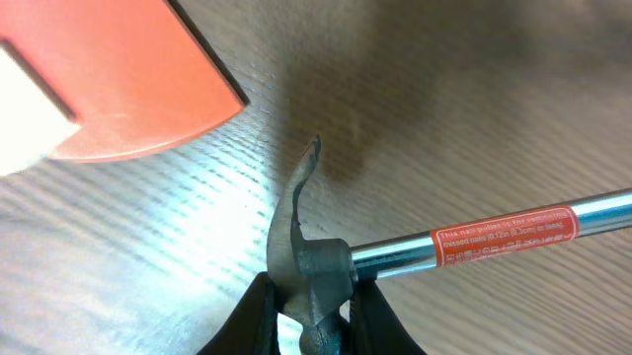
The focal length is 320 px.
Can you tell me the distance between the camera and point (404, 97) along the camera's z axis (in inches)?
5.20

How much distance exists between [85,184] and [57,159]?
15 mm

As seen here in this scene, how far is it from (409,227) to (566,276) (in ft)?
0.28

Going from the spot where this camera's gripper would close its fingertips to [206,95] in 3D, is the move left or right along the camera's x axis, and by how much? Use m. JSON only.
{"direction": "left", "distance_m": 0.042}

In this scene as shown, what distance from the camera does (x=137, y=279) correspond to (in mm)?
149

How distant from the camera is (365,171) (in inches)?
5.49

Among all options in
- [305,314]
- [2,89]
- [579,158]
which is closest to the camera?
[305,314]

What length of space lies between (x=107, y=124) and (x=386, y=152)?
0.365 feet

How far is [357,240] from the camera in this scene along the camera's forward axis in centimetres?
14.7

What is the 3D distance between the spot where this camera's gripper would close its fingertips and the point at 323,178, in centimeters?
5.5

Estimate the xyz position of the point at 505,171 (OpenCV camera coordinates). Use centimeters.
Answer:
(8.3, -0.3, 14.2)

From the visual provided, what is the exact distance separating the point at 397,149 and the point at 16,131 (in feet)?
0.48

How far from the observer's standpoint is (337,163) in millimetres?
138

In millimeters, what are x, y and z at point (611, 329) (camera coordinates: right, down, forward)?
(152, 79, 165)

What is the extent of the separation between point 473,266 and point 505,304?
29 mm

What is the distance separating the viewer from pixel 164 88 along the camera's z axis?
0.395ft

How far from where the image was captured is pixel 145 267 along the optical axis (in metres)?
0.15

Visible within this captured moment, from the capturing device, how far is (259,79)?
0.422 feet

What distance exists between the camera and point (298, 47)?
126 mm

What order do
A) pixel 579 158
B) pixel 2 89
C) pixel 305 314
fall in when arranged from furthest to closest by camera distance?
pixel 579 158 → pixel 2 89 → pixel 305 314

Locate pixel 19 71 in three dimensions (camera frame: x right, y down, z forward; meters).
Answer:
(-0.104, -0.037, 0.110)

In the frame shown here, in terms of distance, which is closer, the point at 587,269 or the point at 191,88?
the point at 191,88

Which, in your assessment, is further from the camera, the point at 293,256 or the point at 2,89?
the point at 2,89

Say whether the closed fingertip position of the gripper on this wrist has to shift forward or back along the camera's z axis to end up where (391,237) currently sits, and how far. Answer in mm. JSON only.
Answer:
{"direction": "forward", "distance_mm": 52}

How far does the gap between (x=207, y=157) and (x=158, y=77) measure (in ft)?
0.12

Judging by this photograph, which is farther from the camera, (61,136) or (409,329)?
(409,329)

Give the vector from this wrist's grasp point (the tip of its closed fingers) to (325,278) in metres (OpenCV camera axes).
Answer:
(0.003, -0.008, -0.014)
